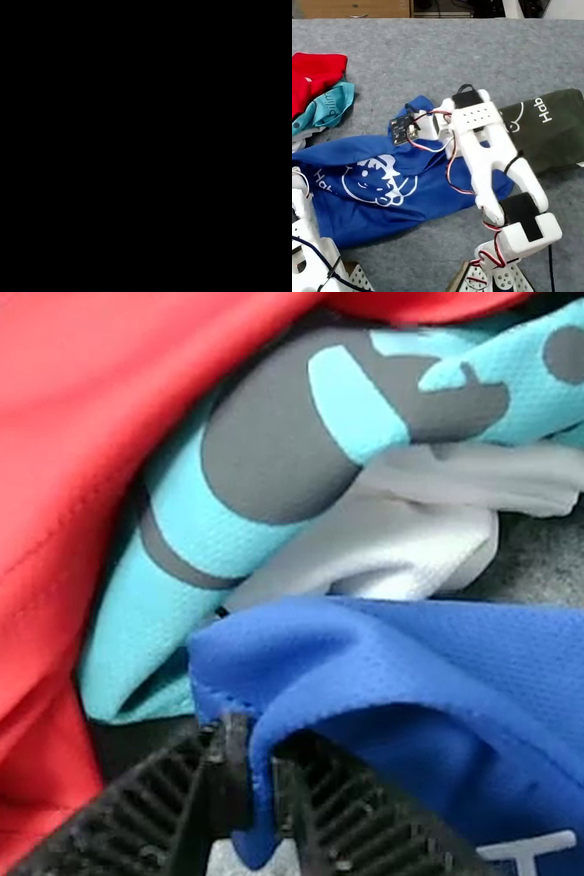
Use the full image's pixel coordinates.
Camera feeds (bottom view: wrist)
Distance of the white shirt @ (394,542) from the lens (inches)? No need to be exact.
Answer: 6 in
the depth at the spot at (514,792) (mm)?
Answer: 138 mm
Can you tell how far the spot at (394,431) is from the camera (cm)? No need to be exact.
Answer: 11 cm
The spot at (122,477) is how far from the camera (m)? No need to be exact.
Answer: 0.12 m
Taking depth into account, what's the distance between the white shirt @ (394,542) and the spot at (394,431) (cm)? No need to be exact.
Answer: 3 cm
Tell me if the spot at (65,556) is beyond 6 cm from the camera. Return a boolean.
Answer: true
